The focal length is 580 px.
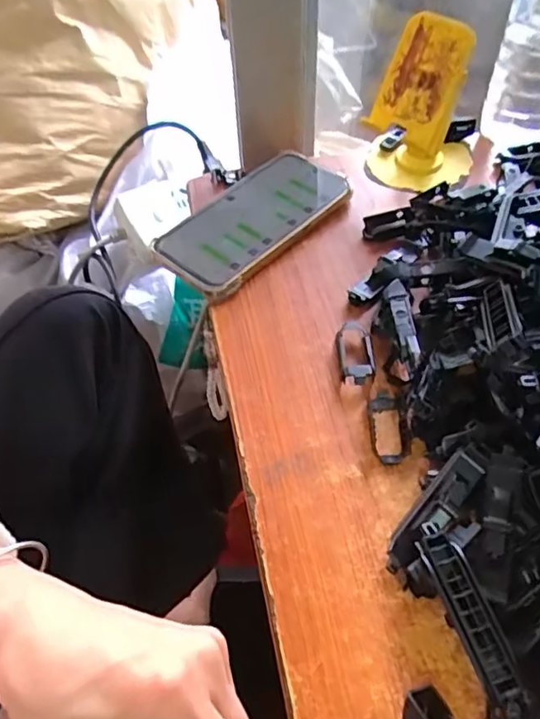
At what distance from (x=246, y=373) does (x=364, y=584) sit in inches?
6.15

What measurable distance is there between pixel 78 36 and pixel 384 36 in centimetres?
32.1

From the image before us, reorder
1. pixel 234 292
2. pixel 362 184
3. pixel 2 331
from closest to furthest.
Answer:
pixel 2 331 < pixel 234 292 < pixel 362 184

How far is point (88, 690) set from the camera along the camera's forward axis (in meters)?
0.194

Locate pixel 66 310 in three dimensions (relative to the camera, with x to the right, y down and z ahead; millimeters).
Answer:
(-136, -33, 389)

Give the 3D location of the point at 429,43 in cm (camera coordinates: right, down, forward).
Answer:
(12.4, -24.6, 45.3)

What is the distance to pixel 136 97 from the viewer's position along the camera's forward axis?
663 millimetres

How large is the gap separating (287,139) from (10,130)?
12.43 inches

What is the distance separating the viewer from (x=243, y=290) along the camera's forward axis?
1.441ft

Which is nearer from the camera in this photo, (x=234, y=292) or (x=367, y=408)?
(x=367, y=408)

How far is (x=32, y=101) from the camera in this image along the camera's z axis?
63.3 centimetres

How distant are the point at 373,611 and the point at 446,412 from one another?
126mm

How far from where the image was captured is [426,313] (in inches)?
15.62

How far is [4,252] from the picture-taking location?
728 millimetres

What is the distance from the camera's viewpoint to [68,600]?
9.34 inches

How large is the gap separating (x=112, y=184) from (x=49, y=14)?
0.596 feet

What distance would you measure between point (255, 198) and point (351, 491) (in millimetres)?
266

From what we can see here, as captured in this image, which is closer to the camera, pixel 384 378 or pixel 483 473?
pixel 483 473

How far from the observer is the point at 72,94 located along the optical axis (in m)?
0.639

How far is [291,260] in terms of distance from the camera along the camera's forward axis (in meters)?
0.461

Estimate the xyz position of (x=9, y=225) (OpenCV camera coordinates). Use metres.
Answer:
(-0.280, -0.145, 0.626)

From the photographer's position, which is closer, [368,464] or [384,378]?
[368,464]

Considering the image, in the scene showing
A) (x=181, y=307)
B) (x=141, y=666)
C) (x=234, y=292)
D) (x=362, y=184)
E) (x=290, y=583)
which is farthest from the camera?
(x=181, y=307)
